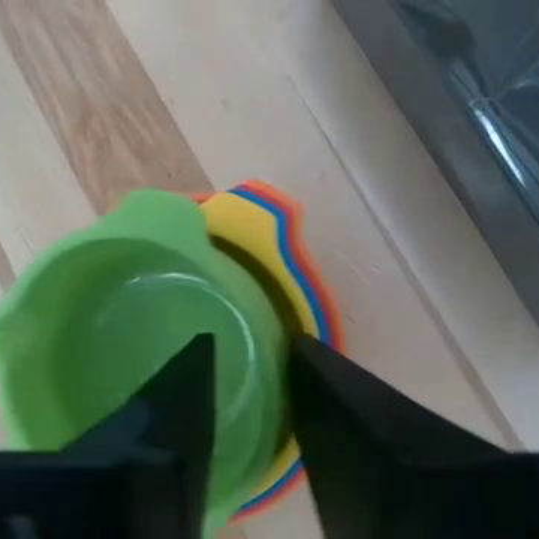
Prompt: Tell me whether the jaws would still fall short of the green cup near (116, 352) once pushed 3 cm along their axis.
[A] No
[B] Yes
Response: A

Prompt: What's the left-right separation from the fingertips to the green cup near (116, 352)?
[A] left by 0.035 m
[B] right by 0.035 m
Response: A

